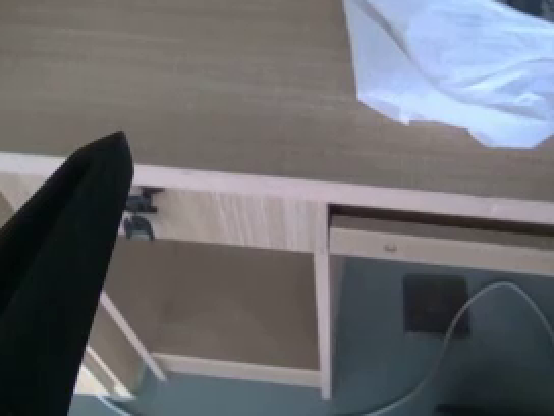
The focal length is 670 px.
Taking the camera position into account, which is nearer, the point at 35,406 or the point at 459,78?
the point at 35,406

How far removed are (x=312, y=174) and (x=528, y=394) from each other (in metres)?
0.745

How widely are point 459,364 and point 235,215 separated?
2.168ft

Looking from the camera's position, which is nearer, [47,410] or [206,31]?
[47,410]

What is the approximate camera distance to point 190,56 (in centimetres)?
55.1

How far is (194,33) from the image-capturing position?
564mm

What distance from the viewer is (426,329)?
111.9cm

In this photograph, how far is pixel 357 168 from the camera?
1.593 ft

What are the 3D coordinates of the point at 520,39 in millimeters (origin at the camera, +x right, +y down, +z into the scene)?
(157, -109, 429)

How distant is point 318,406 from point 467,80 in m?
0.740

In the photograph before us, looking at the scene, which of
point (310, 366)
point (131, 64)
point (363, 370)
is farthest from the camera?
point (363, 370)

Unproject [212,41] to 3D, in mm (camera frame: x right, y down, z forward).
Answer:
(-53, -136, 559)

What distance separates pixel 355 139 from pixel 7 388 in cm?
42.7

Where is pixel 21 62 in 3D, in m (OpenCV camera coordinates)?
(-0.205, -0.117, 0.556)

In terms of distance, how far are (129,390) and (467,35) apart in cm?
81.7

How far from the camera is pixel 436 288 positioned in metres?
1.157

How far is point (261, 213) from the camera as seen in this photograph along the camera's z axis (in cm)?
55.4

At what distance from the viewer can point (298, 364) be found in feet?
3.293

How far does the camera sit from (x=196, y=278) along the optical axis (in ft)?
3.511

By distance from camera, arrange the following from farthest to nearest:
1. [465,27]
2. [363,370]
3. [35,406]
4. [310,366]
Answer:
[363,370] → [310,366] → [465,27] → [35,406]

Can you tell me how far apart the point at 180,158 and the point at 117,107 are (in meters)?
0.072

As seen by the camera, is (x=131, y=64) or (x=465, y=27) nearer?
(x=465, y=27)

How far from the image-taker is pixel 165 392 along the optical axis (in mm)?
1099
